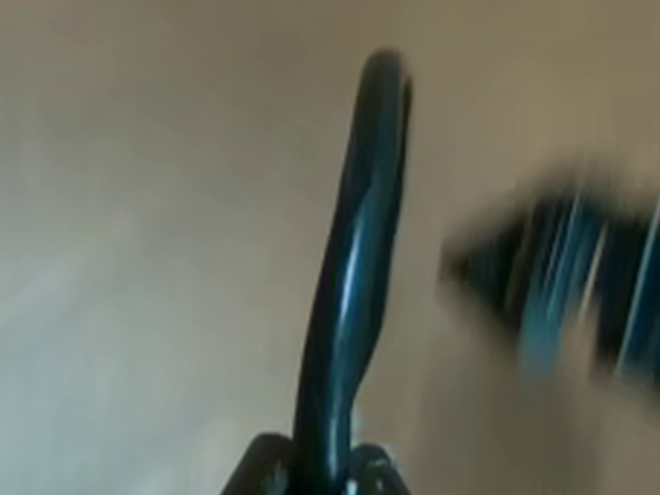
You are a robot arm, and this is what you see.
Tell me the distance from the camera to the spot at (290, 91). Tell me briefly.
About 61.2 cm.
the depth at the spot at (21, 247)? Tell me briefly.
About 52.5 cm from the camera.
the depth at the spot at (99, 493)? Tell me briefly.
49.3 cm, roughly.
Can you tell how far the spot at (655, 21) is from the camera? Tell me briefly.
Maybe 73.2 cm.
Find the depth of the spot at (493, 13). Tell me briefly.
68.8 cm or so.
Tell me the distance from the viewpoint to the spot at (571, 30). Tell me briefly.
Roughly 70.4 cm from the viewpoint.
Is the spot at (516, 70) less than 100 cm out from the lens? (Y/N)
Y
